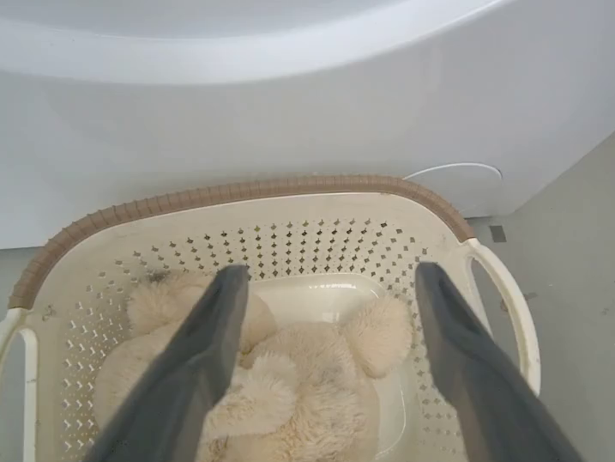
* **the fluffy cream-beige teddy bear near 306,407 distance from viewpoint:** 0.271 metres.
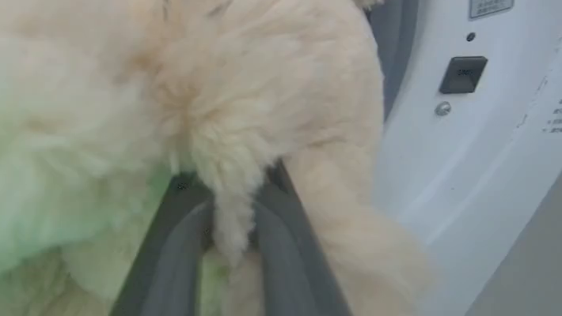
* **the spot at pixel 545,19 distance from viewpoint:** 0.201 metres.
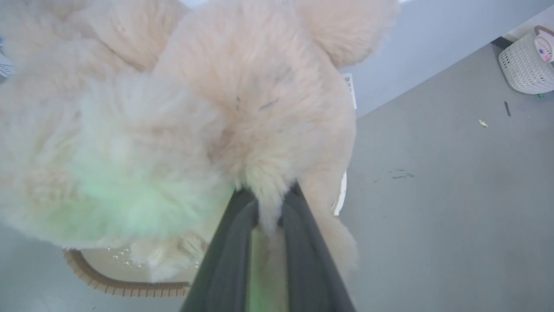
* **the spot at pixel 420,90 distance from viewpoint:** 0.643 metres.
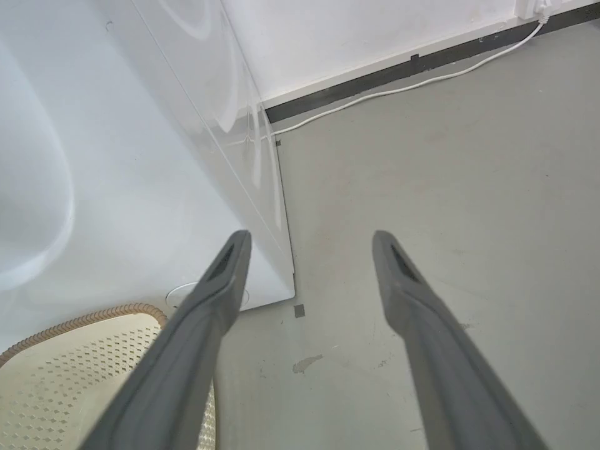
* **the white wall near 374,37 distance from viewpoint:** 0.700 metres.
